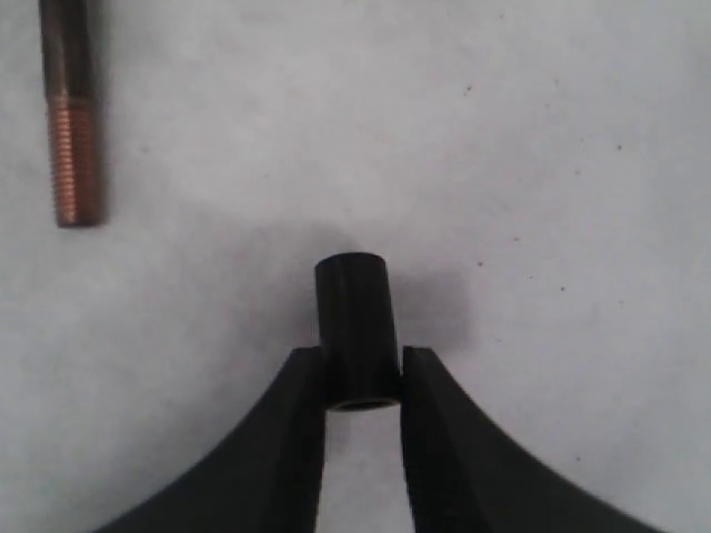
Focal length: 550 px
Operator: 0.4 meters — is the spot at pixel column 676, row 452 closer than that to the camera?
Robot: yes
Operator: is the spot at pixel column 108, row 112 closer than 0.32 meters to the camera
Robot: yes
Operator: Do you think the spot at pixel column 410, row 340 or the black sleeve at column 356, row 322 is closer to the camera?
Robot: the black sleeve at column 356, row 322
